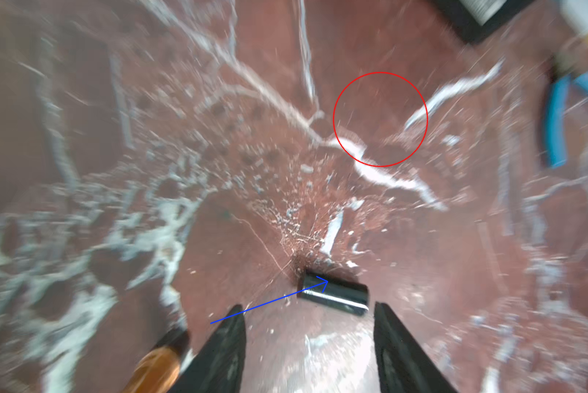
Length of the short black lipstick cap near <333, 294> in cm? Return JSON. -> {"estimate_cm": 5.2}
